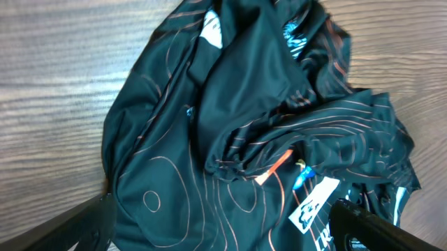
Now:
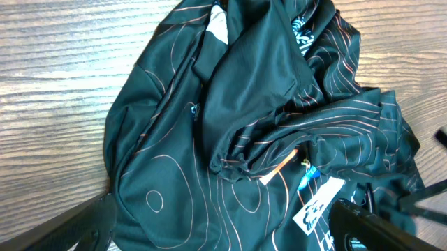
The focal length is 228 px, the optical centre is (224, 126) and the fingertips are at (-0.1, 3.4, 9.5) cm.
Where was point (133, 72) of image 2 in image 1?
[130, 77]
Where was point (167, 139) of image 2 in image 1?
[164, 140]
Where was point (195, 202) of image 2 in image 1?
[192, 202]
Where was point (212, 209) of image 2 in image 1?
[208, 209]
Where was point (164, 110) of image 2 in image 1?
[160, 113]
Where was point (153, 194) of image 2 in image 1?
[150, 195]
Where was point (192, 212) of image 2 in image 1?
[188, 212]
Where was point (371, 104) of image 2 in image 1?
[364, 105]
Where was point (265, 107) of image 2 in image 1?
[259, 108]
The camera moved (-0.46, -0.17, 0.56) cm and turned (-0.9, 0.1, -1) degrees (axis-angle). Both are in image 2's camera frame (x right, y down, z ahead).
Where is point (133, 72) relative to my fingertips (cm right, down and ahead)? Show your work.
In image 1: (130, 77)
Lens distortion: small
With the camera's turn undone = (130, 77) rotated by (0.9, -0.1, 1) degrees = (130, 72)
Shift in x = 130 − 133 = -3 px, too small to triangulate
Depth ≈ 17.2 cm
Right of the camera = (x − centre x) × depth ÷ focal length = (133 − 224) × 17.2 ÷ 228 = -6.9 cm
Down from the camera = (y − centre y) × depth ÷ focal length = (72 − 126) × 17.2 ÷ 228 = -4.1 cm
Offset = (right, down, depth) − fingertips = (-6.9, -4.1, 17.2) − (-0.1, 3.4, 9.5) = (-6.8, -7.5, 7.7) cm
Between the fingers? no
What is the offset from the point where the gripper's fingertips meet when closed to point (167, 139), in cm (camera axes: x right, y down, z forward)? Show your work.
In image 1: (164, 140)
Lens distortion: small
With the camera's turn undone = (164, 140) rotated by (0.9, -0.1, 1) degrees = (163, 135)
Shift in x = 163 − 167 = -4 px, too small to triangulate
Depth ≈ 16.8 cm
Right of the camera = (x − centre x) × depth ÷ focal length = (167 − 224) × 16.8 ÷ 228 = -4.2 cm
Down from the camera = (y − centre y) × depth ÷ focal length = (139 − 126) × 16.8 ÷ 228 = 1.0 cm
Offset = (right, down, depth) − fingertips = (-4.2, 1.0, 16.8) − (-0.1, 3.4, 9.5) = (-4.1, -2.4, 7.3) cm
Between the fingers? no
